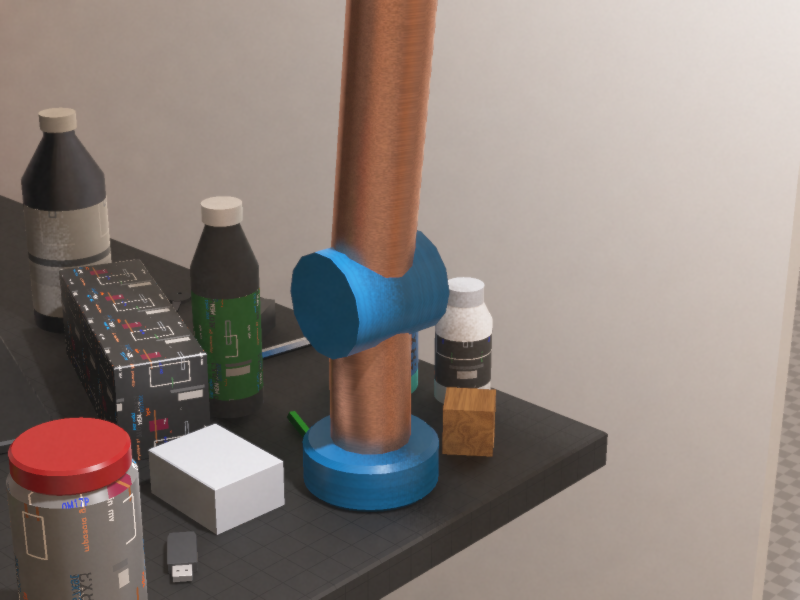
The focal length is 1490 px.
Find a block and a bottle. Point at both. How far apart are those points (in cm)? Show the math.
Block: at (469, 421), depth ≈ 105.7 cm
Bottle: at (463, 339), depth ≈ 111.7 cm
Difference across the image ≈ 5.7 cm
Depth difference = 111.7 - 105.7 = 6.0 cm
Total distance = √(difference across the image² + depth difference²) = √(5.7² + 6.0²) = 8.3 cm
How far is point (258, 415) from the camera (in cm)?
112.5
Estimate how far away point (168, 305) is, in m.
1.130
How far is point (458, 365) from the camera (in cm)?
112.5
